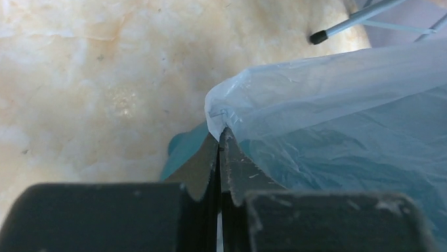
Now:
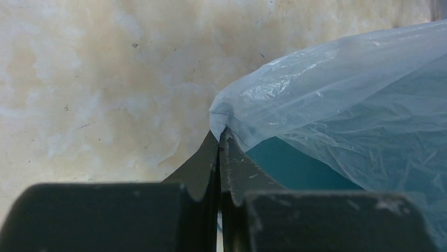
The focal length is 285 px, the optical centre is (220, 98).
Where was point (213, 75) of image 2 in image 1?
[117, 149]
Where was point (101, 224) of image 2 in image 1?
on the gripper
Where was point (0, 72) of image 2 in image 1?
out of view
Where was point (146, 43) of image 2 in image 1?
[36, 146]
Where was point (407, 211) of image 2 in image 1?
on the gripper
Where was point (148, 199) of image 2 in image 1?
on the gripper
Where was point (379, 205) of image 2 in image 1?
on the gripper
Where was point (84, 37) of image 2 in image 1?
out of view
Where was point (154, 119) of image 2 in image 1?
hidden
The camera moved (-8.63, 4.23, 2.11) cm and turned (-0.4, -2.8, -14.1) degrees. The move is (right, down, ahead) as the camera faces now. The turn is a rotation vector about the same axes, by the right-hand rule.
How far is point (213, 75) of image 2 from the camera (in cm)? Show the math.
Match in image 1: (117, 149)
Lens distortion: small
With the camera's turn undone = (117, 149) rotated by (0.4, 2.8, 14.1) degrees = (124, 122)
Parallax in x = 124 − 213 = -89 px
Pixels from centre = 124 − 220 = -96 px
Depth = (focal length × move right − pixels from centre × move ahead) ÷ parallax = (285 × (-8.63) − (-96) × 2.11) ÷ (-89) = (-2459.55 − (-202.56)) ÷ (-89) = -2256.99 ÷ (-89) = 25.4 cm
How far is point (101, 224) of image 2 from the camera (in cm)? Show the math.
Match in image 1: it moves with the camera, so can't triangulate
Depth ≈ 3.1 cm
